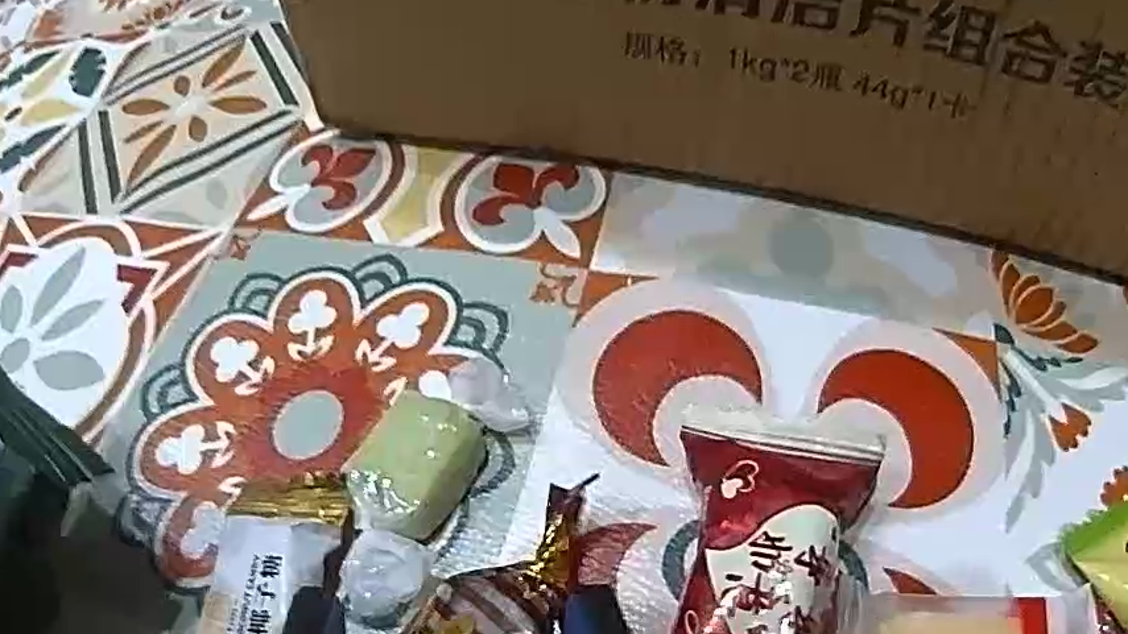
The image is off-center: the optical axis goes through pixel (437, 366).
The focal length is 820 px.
x, y, z in cm of the red packet relative to the camera (x right, y down, z forward)? -> 5.1, 1.6, 11.9
What translation vector, in cm, points from the camera to the pale green candy? Axes: x right, y down, z forward. -> -0.6, 1.3, 14.0
